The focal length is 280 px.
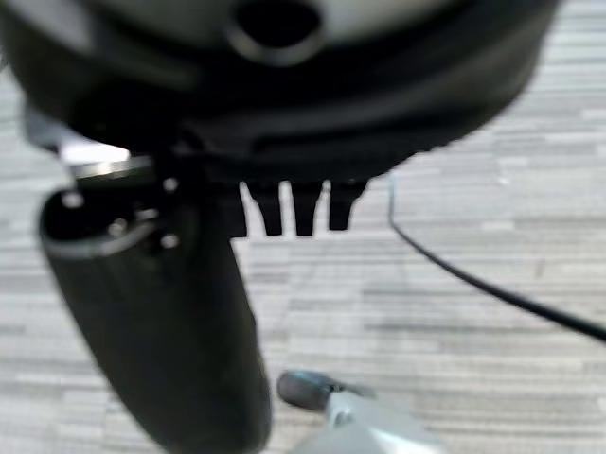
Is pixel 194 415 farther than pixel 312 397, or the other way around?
pixel 312 397

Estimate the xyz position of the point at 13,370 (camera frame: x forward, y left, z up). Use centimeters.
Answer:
(69.3, 71.7, -33.4)

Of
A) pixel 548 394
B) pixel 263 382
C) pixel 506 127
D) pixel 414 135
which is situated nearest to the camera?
pixel 414 135

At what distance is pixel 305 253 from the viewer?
0.674 m

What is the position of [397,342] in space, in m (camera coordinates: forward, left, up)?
(0.590, -0.196, -0.221)

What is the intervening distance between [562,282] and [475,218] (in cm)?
20.2

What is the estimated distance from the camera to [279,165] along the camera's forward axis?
6.5cm

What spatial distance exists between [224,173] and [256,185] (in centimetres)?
3.6

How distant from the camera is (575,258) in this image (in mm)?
581

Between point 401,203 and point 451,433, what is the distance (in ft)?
1.553

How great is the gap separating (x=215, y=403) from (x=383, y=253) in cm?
61.0

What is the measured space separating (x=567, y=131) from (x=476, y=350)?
56.7 centimetres

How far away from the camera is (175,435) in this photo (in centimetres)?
7.8

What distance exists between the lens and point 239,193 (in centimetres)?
10.1

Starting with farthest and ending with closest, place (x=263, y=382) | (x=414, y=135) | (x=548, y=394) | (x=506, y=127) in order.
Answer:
(x=506, y=127)
(x=548, y=394)
(x=263, y=382)
(x=414, y=135)

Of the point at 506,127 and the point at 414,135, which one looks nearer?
the point at 414,135

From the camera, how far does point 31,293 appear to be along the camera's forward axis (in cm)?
76.1

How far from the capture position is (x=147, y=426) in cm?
7.7

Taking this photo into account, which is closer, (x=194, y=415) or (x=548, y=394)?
(x=194, y=415)

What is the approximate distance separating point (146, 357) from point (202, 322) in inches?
0.54

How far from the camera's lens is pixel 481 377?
1.819 ft

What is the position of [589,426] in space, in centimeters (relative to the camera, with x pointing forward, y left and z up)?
(50.4, -52.5, -34.8)

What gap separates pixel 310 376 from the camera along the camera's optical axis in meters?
0.585
